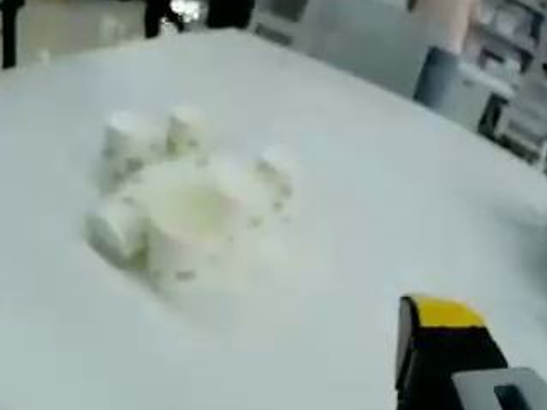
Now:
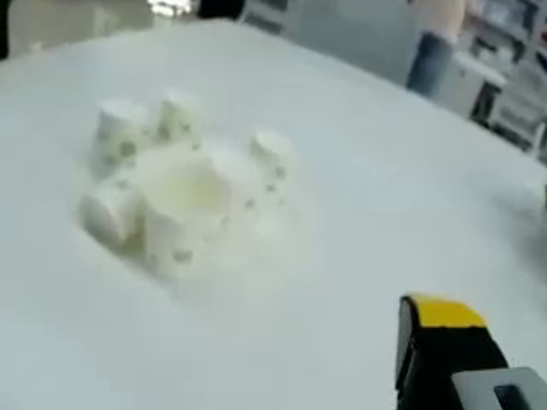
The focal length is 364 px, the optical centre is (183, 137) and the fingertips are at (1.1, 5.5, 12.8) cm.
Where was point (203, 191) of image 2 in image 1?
[209, 209]
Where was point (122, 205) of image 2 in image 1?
[127, 221]
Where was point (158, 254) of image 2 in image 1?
[162, 272]
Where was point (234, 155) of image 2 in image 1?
[240, 172]
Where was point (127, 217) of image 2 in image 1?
[132, 233]
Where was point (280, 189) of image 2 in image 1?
[286, 207]
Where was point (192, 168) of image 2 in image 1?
[199, 186]
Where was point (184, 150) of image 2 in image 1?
[190, 166]
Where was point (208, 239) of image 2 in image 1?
[213, 257]
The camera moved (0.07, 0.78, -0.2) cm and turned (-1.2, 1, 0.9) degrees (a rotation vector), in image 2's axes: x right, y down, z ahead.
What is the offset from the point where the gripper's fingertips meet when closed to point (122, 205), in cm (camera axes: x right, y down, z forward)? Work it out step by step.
In image 1: (127, 221)
Lens distortion: small
Corrected for the turn = (127, 221) rotated by (1.2, -1, -0.9) degrees = (122, 214)
Disparity in y = 214 - 205 = 9 px, too small to triangulate
Depth ≈ 29.9 cm
Right of the camera = (x - centre x) × depth / focal length = (122 - 183) × 29.9 / 364 = -5.0 cm
Down from the camera = (y - centre y) × depth / focal length = (205 - 137) × 29.9 / 364 = 5.6 cm
From the fingertips = (right, down, depth) - fingertips = (-5.0, 5.6, 29.9) - (1.1, 5.5, 12.8) = (-6.1, 0.1, 17.1) cm
Between the fingers? no
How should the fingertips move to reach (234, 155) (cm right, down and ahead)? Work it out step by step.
In image 1: (240, 172)
Lens distortion: small
Corrected for the turn = (240, 172) rotated by (1.2, -1, -0.9) degrees = (234, 163)
Disparity in y = 163 - 155 = 8 px, too small to triangulate
Depth ≈ 32.8 cm
Right of the camera = (x - centre x) × depth / focal length = (234 - 183) × 32.8 / 364 = 4.6 cm
Down from the camera = (y - centre y) × depth / focal length = (155 - 137) × 32.8 / 364 = 1.6 cm
From the fingertips = (right, down, depth) - fingertips = (4.6, 1.6, 32.8) - (1.1, 5.5, 12.8) = (3.5, -3.9, 20.0) cm
Between the fingers? no
